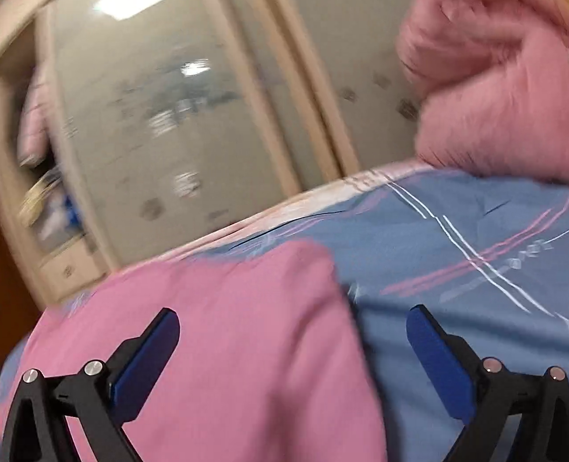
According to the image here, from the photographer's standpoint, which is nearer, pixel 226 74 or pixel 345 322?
pixel 345 322

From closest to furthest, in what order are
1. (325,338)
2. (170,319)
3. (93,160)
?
(170,319), (325,338), (93,160)

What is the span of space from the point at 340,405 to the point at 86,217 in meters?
1.064

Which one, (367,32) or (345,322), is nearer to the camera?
(345,322)

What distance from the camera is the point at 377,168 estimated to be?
2.759 ft

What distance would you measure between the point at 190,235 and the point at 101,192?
1.289 ft

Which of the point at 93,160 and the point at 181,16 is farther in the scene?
the point at 93,160

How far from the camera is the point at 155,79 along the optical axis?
2.414ft

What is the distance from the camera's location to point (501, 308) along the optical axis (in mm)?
172

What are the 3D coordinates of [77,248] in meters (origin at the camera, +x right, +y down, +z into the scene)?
(-0.912, 0.074, 0.941)

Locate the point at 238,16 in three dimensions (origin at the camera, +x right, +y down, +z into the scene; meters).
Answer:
(-0.165, -0.726, 0.702)

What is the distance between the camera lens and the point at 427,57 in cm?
43.2

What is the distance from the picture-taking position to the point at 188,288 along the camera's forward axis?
0.968 feet

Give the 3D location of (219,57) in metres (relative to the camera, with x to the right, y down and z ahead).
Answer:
(-0.212, -0.553, 0.728)

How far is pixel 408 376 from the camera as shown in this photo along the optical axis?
160 millimetres

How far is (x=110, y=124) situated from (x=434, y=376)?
1053 millimetres

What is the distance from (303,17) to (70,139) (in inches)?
37.38

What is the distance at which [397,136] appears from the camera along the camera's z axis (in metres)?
0.822

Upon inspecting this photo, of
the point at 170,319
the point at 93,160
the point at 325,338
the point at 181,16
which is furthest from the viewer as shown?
the point at 93,160

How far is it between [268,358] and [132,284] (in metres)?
0.235

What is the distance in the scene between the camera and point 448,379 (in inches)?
2.73

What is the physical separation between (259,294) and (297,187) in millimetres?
659

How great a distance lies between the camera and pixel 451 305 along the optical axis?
0.693 feet
